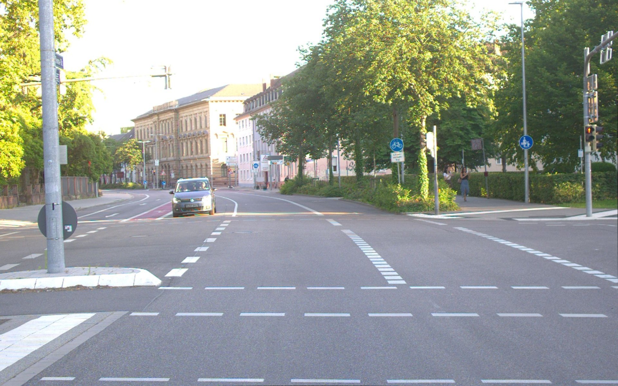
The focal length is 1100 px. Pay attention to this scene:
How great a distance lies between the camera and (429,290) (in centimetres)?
1500

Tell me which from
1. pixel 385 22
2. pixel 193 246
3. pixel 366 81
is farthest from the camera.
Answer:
pixel 366 81

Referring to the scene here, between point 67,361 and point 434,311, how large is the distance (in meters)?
4.87

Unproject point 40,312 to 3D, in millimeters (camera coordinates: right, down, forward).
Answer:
(-3125, 1435, 12912)

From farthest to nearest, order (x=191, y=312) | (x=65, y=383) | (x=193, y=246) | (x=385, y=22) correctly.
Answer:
(x=385, y=22) → (x=193, y=246) → (x=191, y=312) → (x=65, y=383)

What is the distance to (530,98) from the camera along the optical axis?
178ft

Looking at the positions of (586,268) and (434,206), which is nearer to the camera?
(586,268)

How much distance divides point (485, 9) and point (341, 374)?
34.8 m

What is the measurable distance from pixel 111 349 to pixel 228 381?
6.17 ft

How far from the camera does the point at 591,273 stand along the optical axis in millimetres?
17316

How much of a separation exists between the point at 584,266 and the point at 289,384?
11.6 metres

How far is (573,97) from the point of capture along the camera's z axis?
1791 inches

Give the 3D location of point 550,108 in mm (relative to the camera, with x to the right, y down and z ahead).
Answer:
(10496, -3445, 47515)

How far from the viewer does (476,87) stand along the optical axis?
4283 cm

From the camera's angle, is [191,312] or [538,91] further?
[538,91]

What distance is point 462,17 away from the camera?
139ft

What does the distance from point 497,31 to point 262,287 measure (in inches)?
1253

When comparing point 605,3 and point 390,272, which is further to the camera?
point 605,3

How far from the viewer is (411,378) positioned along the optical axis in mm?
8403

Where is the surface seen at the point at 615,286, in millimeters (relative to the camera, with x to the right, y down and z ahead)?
(4300, 1356, 15390)

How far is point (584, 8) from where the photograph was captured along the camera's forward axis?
45952mm

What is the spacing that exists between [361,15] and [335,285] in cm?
3696

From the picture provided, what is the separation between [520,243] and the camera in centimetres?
2395
